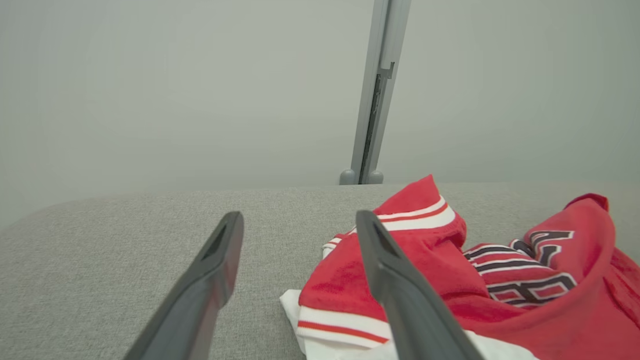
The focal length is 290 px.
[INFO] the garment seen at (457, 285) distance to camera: 18.4 centimeters
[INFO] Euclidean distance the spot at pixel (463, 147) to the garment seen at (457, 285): 68.4 centimeters
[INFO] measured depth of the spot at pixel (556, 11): 64.9 centimeters
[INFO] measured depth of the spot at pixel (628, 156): 87.2 centimeters
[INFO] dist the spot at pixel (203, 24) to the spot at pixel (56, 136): 41.6 centimeters
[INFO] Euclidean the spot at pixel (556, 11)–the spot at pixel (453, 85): 26.3 centimeters
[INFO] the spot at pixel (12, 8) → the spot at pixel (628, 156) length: 158.1 centimeters
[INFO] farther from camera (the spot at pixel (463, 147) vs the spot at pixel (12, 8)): the spot at pixel (463, 147)
